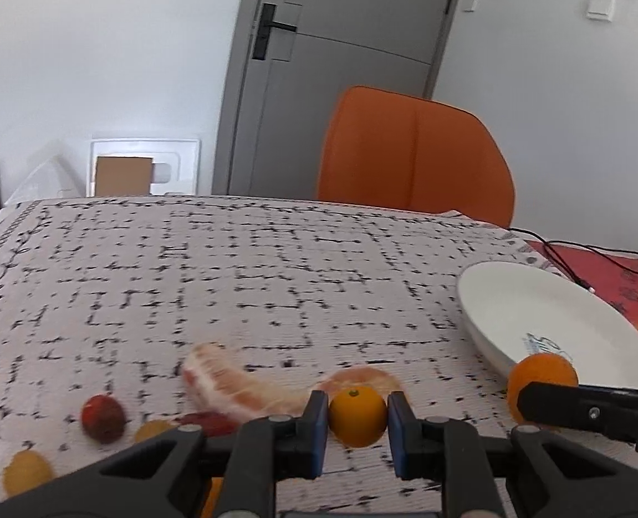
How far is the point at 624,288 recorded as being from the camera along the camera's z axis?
1.760 ft

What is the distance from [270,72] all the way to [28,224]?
1370 millimetres

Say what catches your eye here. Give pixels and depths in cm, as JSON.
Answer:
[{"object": "white plate", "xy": [559, 322], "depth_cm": 35.5}, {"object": "red lychee", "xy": [102, 417], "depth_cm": 17.6}, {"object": "small kumquat", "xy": [357, 417], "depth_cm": 13.2}, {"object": "patterned tablecloth", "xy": [254, 277], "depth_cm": 34.2}, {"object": "orange chair", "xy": [414, 155], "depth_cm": 86.2}]

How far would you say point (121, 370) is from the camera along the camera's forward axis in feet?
0.73

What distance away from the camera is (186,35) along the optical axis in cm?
139.1

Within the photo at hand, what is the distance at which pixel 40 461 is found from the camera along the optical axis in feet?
0.47

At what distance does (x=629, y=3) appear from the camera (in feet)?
2.37

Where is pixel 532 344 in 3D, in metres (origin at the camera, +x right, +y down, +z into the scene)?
(0.186, 0.072, 0.320)

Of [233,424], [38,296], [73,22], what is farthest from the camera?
[73,22]

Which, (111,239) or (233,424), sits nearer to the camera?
(233,424)

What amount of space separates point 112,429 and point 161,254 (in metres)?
0.21

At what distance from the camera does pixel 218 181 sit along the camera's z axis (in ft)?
5.58

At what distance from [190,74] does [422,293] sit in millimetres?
1476

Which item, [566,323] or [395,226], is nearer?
[566,323]

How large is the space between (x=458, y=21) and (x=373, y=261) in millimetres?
1626

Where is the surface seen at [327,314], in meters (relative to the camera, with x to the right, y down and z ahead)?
(0.006, 0.043, 0.316)

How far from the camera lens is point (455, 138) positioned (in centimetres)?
86.9

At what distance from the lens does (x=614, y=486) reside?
5.2 cm
